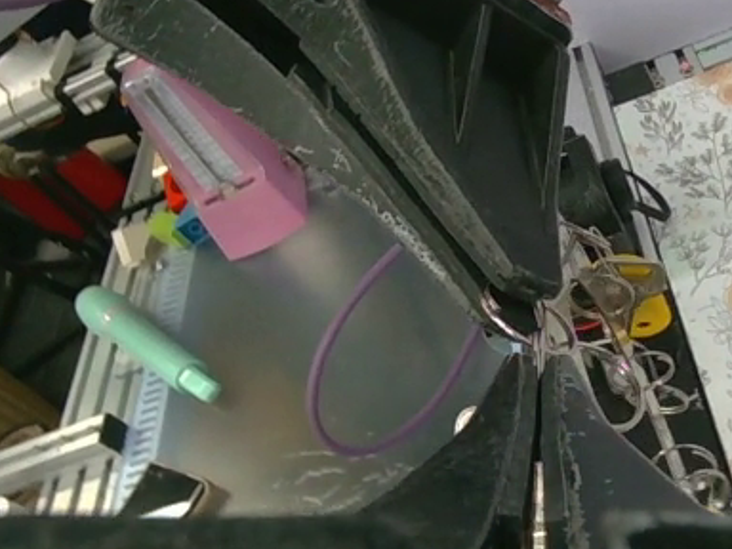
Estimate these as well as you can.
Let me know the depth of the point at [115, 336]. Answer in a sentence.
Measured from the camera, the point at [115, 336] is 857 millimeters away.
Let me know the depth of the point at [334, 416]. Answer in a sentence.
Measured from the camera, the point at [334, 416] is 690 millimeters away.
Let me know the depth of the point at [426, 361]. Answer in a sentence.
Measured from the camera, the point at [426, 361] is 676 millimeters away.
Let me know the depth of the point at [237, 138]. Answer in a sentence.
Measured from the camera, the point at [237, 138] is 830 millimeters away.
